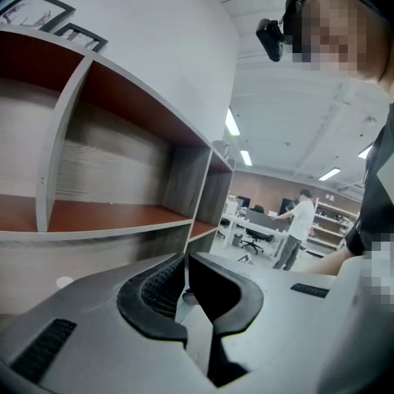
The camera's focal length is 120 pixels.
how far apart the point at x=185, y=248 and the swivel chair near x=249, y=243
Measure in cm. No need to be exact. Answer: About 310cm apart.
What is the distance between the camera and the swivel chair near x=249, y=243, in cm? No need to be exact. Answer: Estimated at 287cm.
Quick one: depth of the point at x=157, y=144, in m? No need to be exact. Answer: About 0.31m.
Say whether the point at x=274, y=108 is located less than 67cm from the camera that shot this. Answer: No.
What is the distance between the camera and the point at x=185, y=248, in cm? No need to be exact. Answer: Around 33cm.
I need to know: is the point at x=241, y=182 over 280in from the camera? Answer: No.
